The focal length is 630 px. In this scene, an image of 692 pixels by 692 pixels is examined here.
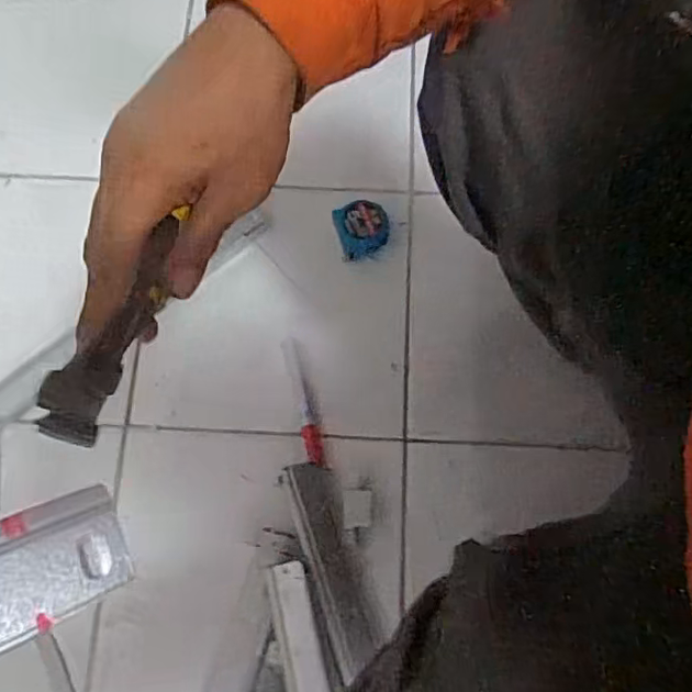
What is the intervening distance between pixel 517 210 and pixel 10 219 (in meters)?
0.62

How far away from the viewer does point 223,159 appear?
269 mm

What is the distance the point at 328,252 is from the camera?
729 mm

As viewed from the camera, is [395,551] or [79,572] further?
[395,551]

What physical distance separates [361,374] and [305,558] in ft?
0.67

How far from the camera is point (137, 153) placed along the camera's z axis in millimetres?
261

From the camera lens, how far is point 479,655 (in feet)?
0.89

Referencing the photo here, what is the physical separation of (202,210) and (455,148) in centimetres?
16.8

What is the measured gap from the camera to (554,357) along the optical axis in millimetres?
701

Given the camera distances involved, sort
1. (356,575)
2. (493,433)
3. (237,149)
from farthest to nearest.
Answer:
(493,433) → (356,575) → (237,149)

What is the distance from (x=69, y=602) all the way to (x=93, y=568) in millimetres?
12

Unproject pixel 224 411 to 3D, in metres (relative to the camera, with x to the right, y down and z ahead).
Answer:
(-0.131, 0.070, 0.680)

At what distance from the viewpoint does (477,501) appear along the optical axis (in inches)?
25.23

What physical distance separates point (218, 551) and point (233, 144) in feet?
1.54

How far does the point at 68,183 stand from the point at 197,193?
1.887 ft

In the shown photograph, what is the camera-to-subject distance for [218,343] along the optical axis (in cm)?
69.7

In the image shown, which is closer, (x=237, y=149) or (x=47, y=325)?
(x=237, y=149)

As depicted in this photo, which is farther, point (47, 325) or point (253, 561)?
point (47, 325)

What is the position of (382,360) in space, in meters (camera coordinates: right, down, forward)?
(0.041, 0.016, 0.700)

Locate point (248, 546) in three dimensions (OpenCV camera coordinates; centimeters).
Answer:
(-9.7, 20.1, 63.1)

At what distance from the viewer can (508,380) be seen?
699 millimetres

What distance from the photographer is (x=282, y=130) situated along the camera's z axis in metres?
0.28

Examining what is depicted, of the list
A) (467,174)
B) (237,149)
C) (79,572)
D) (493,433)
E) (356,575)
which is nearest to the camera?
(79,572)
